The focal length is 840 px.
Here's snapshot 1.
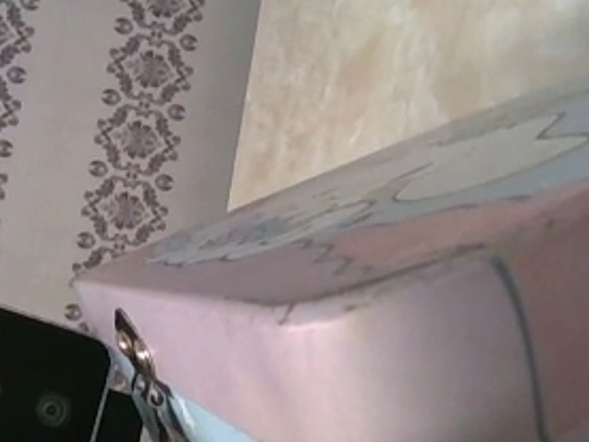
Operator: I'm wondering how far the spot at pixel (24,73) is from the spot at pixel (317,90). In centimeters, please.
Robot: 28
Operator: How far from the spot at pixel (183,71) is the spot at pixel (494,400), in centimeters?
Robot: 68
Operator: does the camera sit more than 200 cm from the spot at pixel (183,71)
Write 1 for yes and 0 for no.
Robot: 0
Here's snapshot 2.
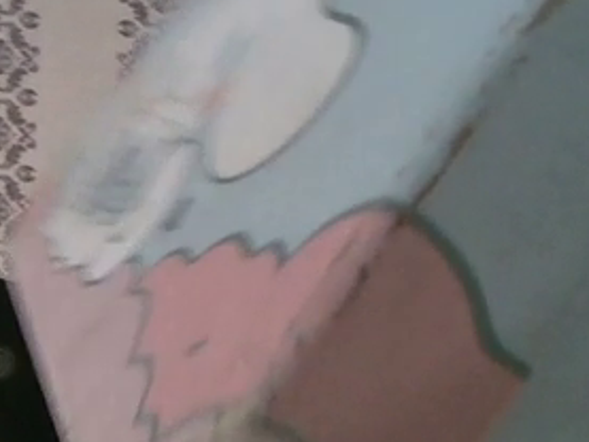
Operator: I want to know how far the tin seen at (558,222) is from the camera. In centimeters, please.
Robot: 6
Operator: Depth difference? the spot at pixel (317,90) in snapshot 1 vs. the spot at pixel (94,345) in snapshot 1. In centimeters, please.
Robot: 31
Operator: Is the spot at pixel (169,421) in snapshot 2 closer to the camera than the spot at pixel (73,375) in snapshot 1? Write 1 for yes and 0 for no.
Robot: 1
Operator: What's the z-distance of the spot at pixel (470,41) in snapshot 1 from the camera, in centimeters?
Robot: 35
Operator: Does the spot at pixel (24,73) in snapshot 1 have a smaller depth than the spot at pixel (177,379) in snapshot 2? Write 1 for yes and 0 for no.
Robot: 0
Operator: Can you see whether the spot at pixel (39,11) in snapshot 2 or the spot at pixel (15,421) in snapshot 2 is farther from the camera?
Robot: spot at pixel (39,11) in snapshot 2
